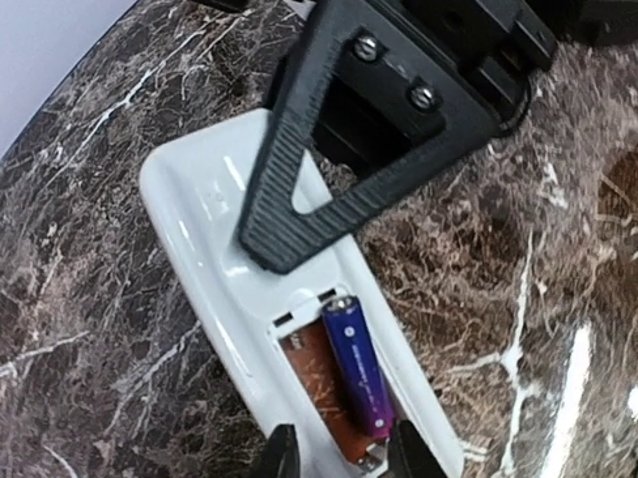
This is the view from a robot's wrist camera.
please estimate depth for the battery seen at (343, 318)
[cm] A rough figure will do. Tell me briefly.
I'd say 11 centimeters.
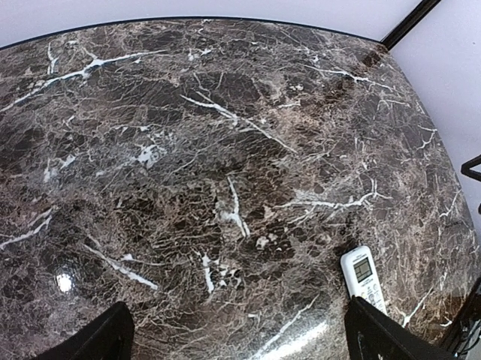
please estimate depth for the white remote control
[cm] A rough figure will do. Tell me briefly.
I'd say 28 centimeters.
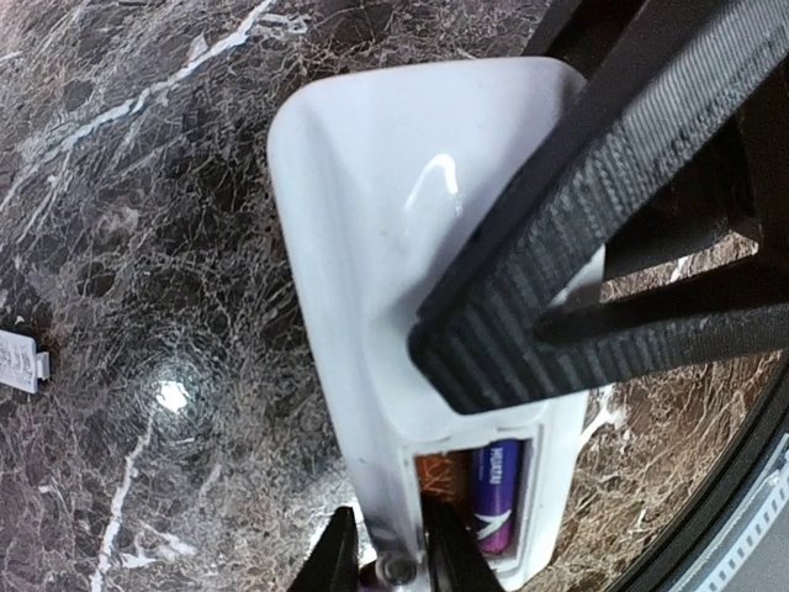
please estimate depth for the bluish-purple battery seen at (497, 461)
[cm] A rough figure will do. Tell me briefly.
I'd say 7 centimeters.
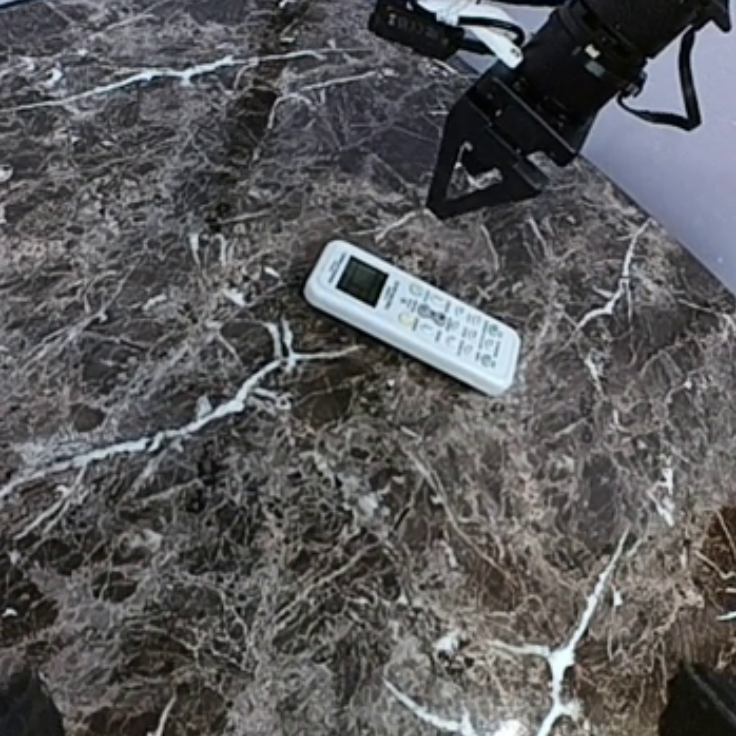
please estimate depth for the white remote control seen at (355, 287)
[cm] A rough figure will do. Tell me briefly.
I'd say 41 centimeters.
